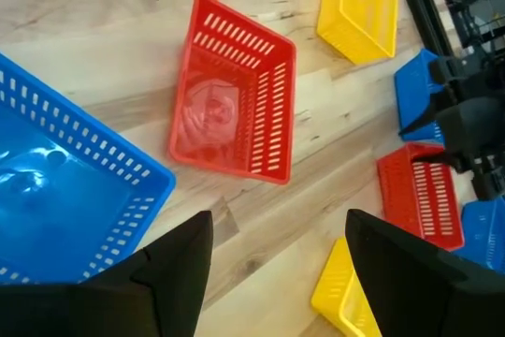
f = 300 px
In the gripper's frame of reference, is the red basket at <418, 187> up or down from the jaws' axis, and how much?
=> Down: 0.117 m
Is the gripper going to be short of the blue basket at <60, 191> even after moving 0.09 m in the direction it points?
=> Yes
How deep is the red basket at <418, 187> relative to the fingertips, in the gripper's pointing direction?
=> 0.310 m
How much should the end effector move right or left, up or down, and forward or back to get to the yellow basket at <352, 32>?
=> Right: 0.121 m; up: 0.092 m; forward: 0.340 m
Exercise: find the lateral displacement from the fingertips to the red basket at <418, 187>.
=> Right: 0.232 m
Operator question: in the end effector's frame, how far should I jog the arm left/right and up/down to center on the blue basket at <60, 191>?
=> Left: 0.156 m; down: 0.037 m
